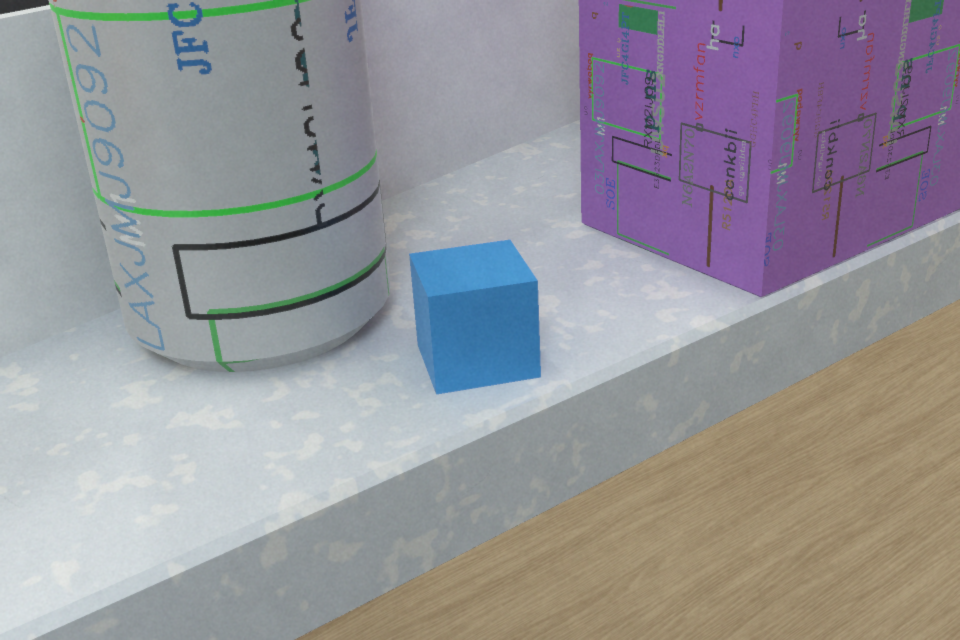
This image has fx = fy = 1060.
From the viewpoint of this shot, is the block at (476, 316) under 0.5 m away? Yes.
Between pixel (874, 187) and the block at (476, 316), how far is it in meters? 0.117
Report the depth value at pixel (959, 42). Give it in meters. 0.269
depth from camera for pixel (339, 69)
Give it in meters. 0.218
